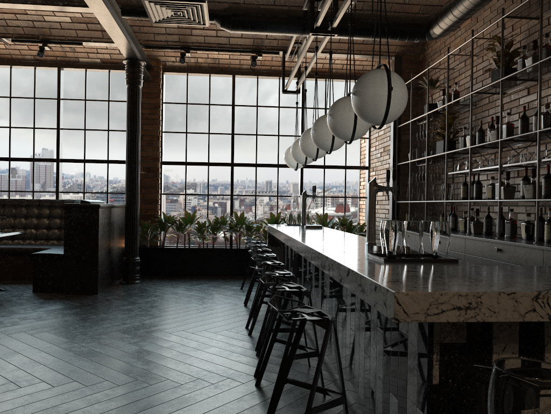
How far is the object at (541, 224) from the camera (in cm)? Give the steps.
Edges: (542, 207), (539, 241)
True size: about 30.2 cm
Size in pixels = sqrt((542 - 539)^2 + (241 - 207)^2) = 34 px
Focal length: about 480 px
Depth = focal length * true size / size in pixels = 480 * 30.2 / 34 = 426.4 cm
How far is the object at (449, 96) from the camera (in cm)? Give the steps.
Edges: (450, 86), (449, 103)
True size: about 21.9 cm
Size in pixels = sqrt((450 - 449)^2 + (103 - 86)^2) = 17 px
Depth = focal length * true size / size in pixels = 480 * 21.9 / 17 = 618.4 cm
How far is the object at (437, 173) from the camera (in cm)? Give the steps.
Edges: (438, 164), (437, 181)
True size: about 22.3 cm
Size in pixels = sqrt((438 - 437)^2 + (181 - 164)^2) = 17 px
Depth = focal length * true size / size in pixels = 480 * 22.3 / 17 = 629.6 cm
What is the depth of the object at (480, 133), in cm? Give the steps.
Edges: (480, 120), (480, 143)
True size: about 25.8 cm
Size in pixels = 143 - 120 = 23 px
Depth = focal length * true size / size in pixels = 480 * 25.8 / 23 = 538.4 cm
